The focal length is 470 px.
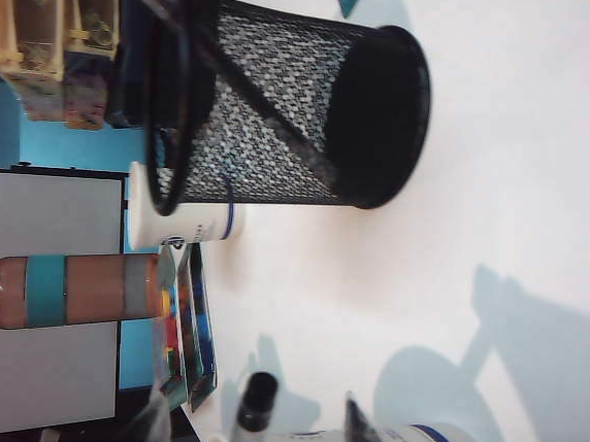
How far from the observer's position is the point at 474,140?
0.541 ft

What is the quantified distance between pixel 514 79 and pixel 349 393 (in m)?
0.165

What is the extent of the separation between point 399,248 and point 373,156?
4.1 cm

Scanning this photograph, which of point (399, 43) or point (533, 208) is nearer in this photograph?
point (533, 208)

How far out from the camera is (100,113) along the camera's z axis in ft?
2.213

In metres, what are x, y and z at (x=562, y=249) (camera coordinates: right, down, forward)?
(0.076, 0.008, 0.134)

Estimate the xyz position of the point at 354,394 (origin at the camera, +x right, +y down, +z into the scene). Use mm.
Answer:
(29, 86, 233)

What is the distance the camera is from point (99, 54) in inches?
18.76

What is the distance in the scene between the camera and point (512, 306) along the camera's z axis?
149mm

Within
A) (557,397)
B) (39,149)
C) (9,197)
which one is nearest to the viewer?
(557,397)

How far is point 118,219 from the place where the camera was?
2418mm

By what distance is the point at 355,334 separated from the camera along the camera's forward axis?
0.764 ft

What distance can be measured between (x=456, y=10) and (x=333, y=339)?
0.549ft

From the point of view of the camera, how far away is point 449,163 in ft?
0.577

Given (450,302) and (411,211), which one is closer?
(450,302)

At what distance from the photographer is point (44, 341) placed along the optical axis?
2.198 metres
